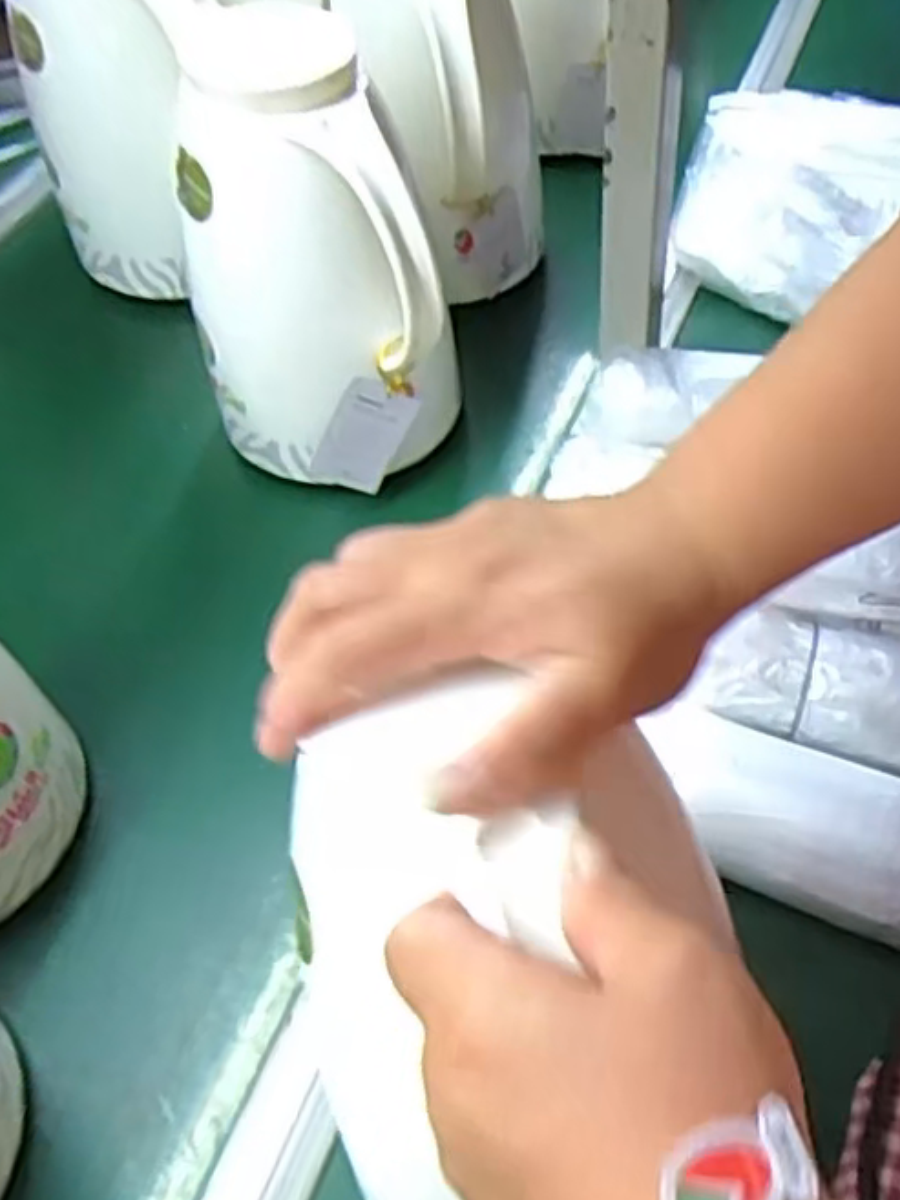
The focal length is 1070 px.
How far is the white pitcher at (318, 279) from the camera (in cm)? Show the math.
Opposite edges: (244, 3), (373, 494)
Actual span ≈ 29.8 cm
Span in the image = √((373 − 244)² + (494 − 3)²) = 508 px
Distance from the camera = focal length × actual span / span in the image = 1070 × 29.8 / 508 = 62.8 cm
